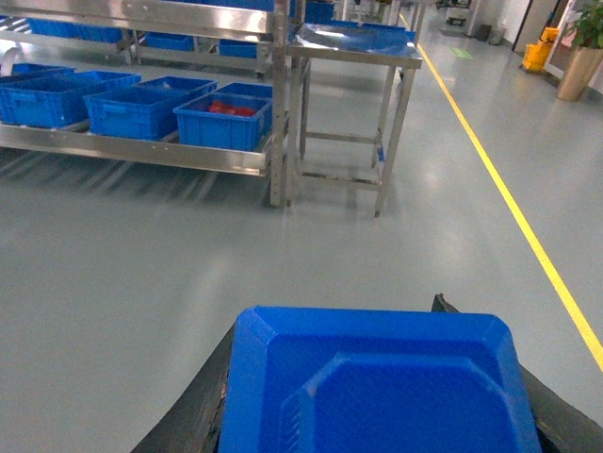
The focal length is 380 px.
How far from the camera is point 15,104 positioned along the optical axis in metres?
1.694

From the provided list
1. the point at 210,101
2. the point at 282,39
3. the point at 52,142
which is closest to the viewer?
the point at 282,39

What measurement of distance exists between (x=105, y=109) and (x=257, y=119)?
2.229ft

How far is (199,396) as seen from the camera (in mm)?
66

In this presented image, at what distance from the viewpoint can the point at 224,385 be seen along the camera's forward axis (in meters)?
0.066

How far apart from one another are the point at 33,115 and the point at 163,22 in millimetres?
848

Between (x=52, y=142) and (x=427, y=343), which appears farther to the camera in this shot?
(x=52, y=142)

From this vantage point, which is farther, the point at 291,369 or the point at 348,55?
the point at 348,55

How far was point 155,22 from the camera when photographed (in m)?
1.365

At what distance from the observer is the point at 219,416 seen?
0.062 m

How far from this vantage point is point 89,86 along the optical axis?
1.937 m

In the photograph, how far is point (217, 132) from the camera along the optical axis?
163.9 centimetres

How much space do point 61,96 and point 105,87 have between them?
0.393 metres

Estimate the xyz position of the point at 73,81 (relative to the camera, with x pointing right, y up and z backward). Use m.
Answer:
(-1.289, 0.851, -2.067)

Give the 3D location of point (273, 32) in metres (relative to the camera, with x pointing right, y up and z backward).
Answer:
(-0.141, 0.796, -1.472)

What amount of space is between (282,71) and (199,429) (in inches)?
64.72

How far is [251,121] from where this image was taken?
5.232 ft
